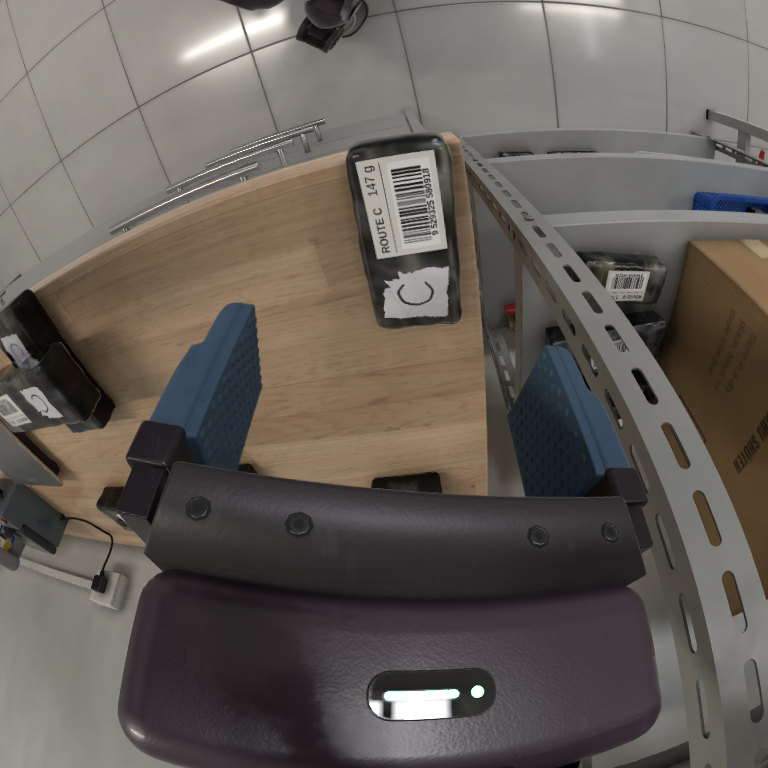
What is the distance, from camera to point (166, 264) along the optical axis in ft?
0.853

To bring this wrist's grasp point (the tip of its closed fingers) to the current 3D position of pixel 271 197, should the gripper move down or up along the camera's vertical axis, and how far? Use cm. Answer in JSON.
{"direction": "up", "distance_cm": 11.7}

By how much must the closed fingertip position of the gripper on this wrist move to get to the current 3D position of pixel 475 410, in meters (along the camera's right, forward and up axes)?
(0.085, 0.241, -0.032)

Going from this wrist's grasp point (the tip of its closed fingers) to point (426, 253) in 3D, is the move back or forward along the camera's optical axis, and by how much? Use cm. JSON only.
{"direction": "forward", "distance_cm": 8.8}

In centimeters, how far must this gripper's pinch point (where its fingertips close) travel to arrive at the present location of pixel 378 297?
12.2

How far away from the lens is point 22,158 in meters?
0.817

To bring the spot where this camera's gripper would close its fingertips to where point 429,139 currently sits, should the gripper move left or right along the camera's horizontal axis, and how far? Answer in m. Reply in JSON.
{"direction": "right", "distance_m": 0.020}

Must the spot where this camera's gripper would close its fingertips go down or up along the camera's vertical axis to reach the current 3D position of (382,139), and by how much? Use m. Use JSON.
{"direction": "up", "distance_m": 0.127}

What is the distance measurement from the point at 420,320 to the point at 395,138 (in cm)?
11.9

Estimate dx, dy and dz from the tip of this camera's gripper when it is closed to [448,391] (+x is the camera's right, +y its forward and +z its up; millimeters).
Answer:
(55, 223, -13)

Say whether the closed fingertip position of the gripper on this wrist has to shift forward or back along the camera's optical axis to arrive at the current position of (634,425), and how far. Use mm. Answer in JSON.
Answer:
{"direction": "forward", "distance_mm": 59}

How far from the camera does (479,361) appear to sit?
0.327 meters

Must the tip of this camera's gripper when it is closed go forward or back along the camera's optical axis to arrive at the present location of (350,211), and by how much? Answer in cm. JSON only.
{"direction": "forward", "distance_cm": 10.6}

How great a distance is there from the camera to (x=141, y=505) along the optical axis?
6.3cm

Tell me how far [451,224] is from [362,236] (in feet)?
0.172

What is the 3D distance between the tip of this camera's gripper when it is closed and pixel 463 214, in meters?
0.157

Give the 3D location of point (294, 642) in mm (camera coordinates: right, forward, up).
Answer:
(-13, 46, -37)

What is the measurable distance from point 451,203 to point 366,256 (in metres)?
0.060

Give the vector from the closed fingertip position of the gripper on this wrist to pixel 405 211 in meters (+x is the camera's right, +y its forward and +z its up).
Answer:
(0.007, 0.069, 0.090)

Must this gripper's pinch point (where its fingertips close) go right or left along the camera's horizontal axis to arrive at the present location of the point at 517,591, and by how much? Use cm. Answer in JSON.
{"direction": "right", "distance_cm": 1.8}
